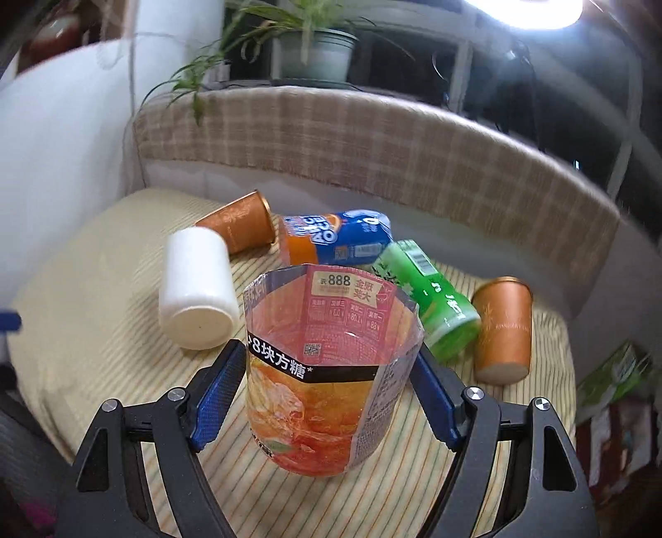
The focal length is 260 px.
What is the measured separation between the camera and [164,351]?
19.5cm

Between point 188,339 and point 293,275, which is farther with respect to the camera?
point 188,339

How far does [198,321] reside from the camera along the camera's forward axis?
6.82 inches

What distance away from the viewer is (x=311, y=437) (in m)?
0.086

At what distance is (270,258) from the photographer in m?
0.302

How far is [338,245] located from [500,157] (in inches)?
8.89

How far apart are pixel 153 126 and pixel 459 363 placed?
2.148 feet

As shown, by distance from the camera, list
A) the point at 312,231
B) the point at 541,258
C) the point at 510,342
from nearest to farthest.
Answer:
1. the point at 510,342
2. the point at 312,231
3. the point at 541,258

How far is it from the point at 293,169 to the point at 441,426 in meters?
0.358

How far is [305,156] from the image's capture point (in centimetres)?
32.8

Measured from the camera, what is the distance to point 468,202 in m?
0.279

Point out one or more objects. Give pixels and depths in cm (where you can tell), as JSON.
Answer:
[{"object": "striped cloth", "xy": [103, 372]}, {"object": "white cup", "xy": [196, 290], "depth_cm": 16.9}, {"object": "blue-orange can", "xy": [335, 240], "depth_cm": 25.8}, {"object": "cut-down orange cup", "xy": [327, 384], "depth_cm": 7.8}]

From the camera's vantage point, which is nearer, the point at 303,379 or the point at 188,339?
the point at 303,379

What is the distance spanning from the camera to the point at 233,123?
1.077 ft

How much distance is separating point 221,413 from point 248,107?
0.380m

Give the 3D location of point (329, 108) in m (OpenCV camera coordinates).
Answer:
(0.004, -0.210, 0.272)

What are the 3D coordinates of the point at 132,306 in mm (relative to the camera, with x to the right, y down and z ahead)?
(-219, 35, 224)

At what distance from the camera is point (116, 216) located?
0.363 metres
